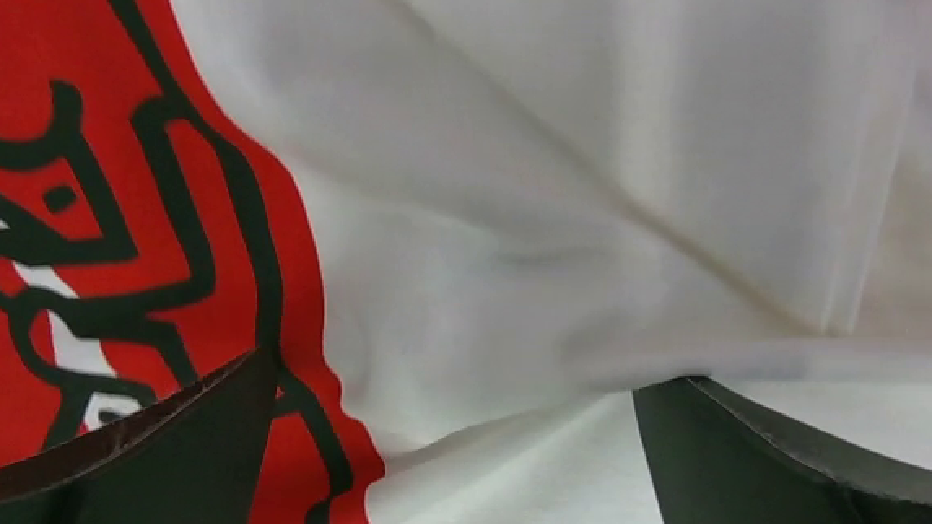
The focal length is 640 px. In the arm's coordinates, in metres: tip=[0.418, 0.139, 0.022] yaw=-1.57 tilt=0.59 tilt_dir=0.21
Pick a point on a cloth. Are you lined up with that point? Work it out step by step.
Cloth: at (519, 155)
Going straight down, the gripper lands at: (452, 366)
Offset right in the picture: about 0.014 m
Offset up in the picture: about 0.048 m
Picture right, in the arm's axes = (cos(yaw), sin(yaw)) = (cos(-1.57), sin(-1.57)) = (0.001, -1.000)
Picture up, in the arm's axes = (-sin(yaw), cos(yaw)) = (1.000, 0.001)
Move = offset right * picture right + offset up * picture up = 0.014 * (0.001, -1.000) + 0.048 * (1.000, 0.001) = (0.048, -0.014) m
New position = tip + move = (0.418, 0.139) + (0.048, -0.014) = (0.466, 0.125) m
Distance to move = sqrt(0.048^2 + (-0.014)^2) = 0.050 m
Lined up (within 0.02 m)? 0.050 >= 0.02, so no
